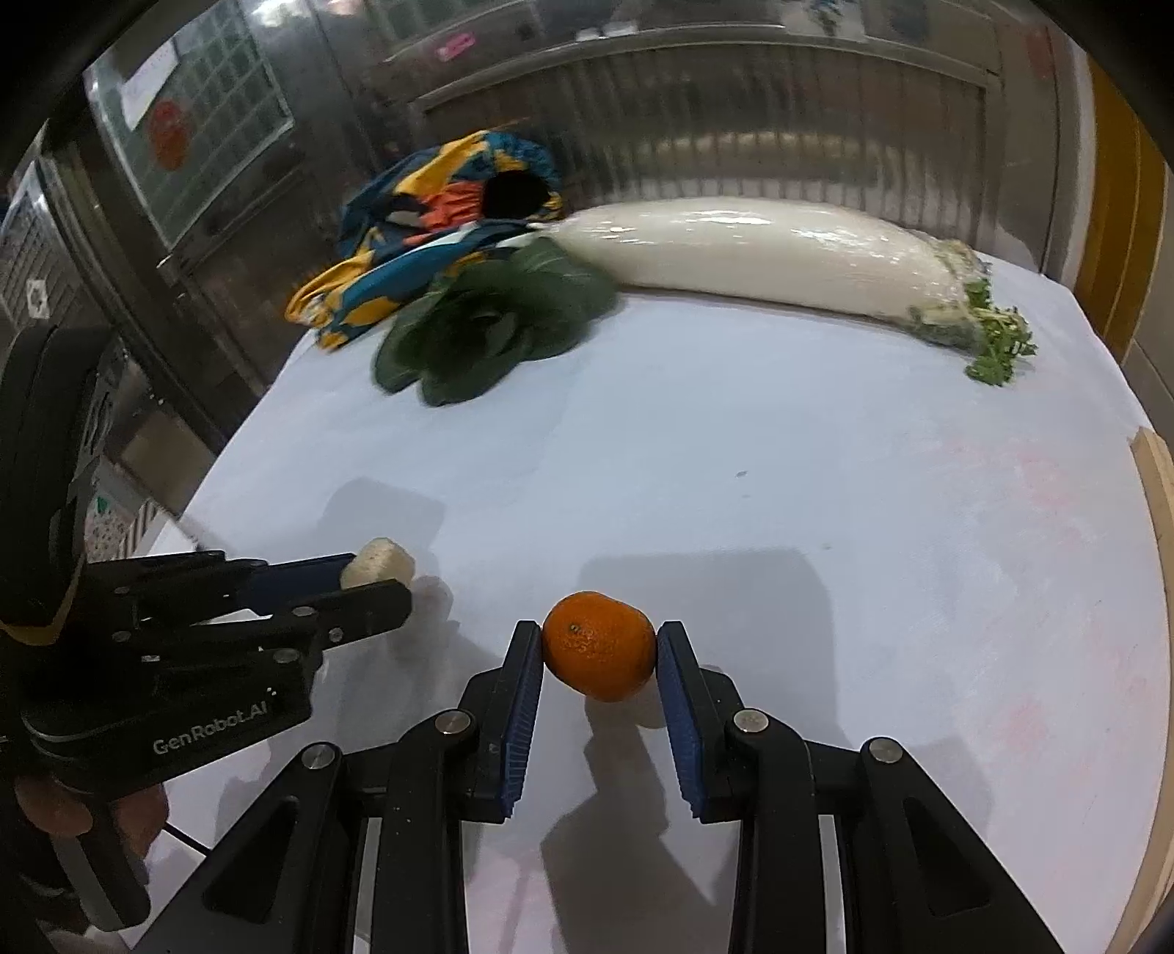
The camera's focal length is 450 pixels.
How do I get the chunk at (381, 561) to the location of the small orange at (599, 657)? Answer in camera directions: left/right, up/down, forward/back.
right: 8.3cm, then down: 1.9cm, then back: 5.1cm
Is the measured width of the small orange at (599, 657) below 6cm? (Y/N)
Y
